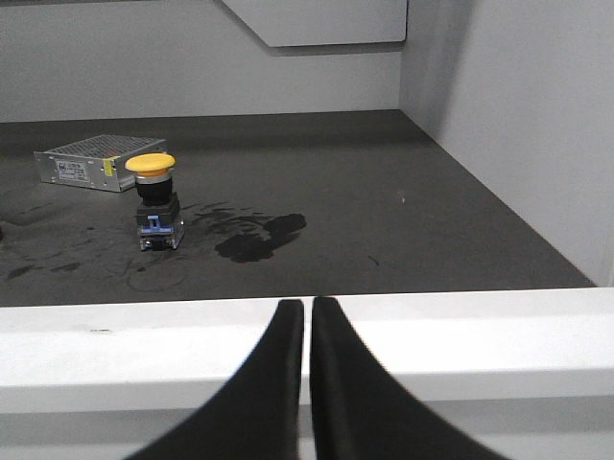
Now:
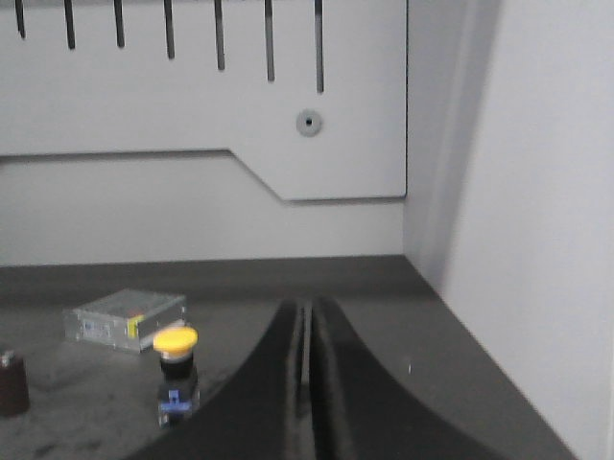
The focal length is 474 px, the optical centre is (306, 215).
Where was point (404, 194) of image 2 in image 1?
[403, 38]
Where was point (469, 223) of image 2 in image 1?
[477, 50]
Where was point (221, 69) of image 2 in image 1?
out of view
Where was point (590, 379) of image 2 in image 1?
[603, 186]
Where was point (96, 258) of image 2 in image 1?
[71, 113]
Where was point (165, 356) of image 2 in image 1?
[140, 178]
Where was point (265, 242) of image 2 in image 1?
[251, 97]
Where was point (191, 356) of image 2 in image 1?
[169, 178]
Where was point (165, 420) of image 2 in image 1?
[147, 245]
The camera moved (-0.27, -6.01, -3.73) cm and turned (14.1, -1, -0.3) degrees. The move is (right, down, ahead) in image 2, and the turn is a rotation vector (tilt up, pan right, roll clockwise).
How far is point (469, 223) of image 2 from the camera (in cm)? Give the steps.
In image 1: (477, 50)
Lens distortion: small
Without the rotation = (477, 50) rotated by (-14.1, 1, 0.3) degrees = (478, 173)
Disparity in y = 173 - 223 = -50 px
Pixels from centre = 173 - 215 = -42 px
Depth = (focal length * move down - pixels from centre * move ahead) / disparity = (474 * (-6.01) - (-42) * (-3.73)) / (-50) = (-2848.74 - 156.66) / (-50) = -3005.4 / (-50) = 60.1 cm
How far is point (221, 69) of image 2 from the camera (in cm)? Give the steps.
In image 1: out of view, so can't triangulate
Estimated depth: about 95.1 cm
